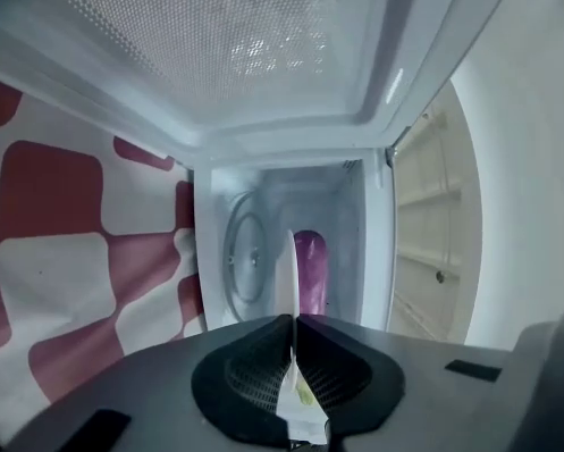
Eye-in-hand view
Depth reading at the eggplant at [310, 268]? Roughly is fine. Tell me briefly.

Estimated at 15 cm.

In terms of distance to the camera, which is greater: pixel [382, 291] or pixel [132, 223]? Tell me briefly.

Pixel [382, 291] is more distant.

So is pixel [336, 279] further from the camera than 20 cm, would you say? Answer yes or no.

yes

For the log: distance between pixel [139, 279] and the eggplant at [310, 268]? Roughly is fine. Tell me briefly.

approx 16 cm

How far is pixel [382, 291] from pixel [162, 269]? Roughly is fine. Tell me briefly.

Straight line: 25 cm.

